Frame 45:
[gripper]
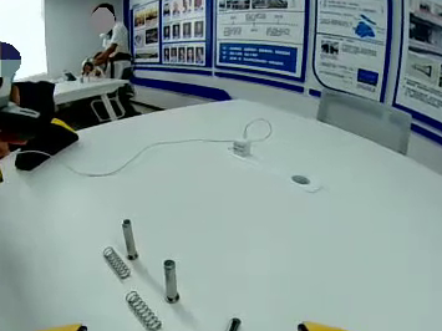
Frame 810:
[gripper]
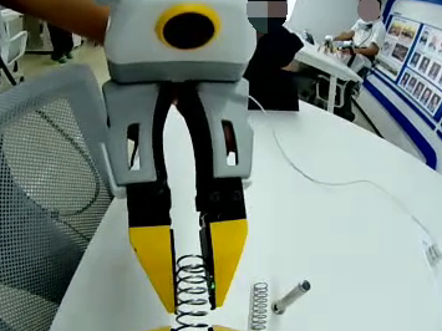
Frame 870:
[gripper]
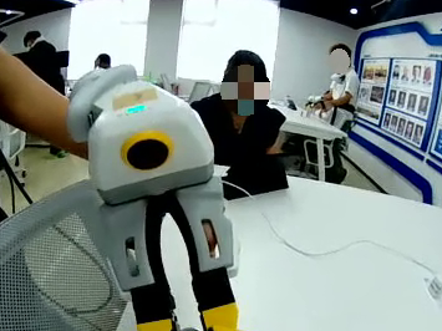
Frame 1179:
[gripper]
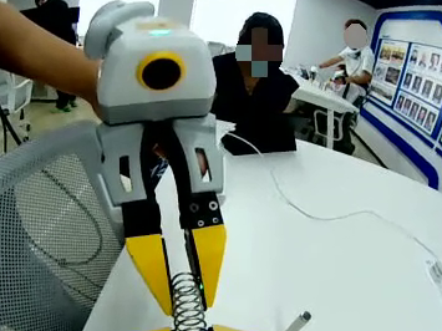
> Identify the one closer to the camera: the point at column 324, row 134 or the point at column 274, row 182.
The point at column 274, row 182, it seems.
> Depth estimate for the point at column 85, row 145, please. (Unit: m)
The point at column 85, row 145 sits about 0.30 meters away.
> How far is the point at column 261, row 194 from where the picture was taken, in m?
About 0.50 meters from the camera.
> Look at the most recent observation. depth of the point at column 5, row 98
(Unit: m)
Around 1.67 meters.
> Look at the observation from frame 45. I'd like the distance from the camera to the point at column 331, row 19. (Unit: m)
Estimated at 1.86 meters.
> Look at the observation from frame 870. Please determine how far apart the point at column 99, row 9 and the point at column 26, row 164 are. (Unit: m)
I get 3.47 meters.
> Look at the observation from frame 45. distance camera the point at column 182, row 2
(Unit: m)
Approximately 3.05 meters.
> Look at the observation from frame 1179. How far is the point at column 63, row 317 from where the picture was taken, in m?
Somewhere near 0.25 meters.
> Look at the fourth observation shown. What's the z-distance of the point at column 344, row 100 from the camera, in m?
It's roughly 2.38 meters from the lens.
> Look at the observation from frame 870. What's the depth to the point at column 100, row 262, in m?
The point at column 100, row 262 sits about 0.32 meters away.
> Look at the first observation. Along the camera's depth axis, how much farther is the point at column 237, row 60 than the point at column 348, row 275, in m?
The point at column 237, row 60 is 2.46 meters farther back.
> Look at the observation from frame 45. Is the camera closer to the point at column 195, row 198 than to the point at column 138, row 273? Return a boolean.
false
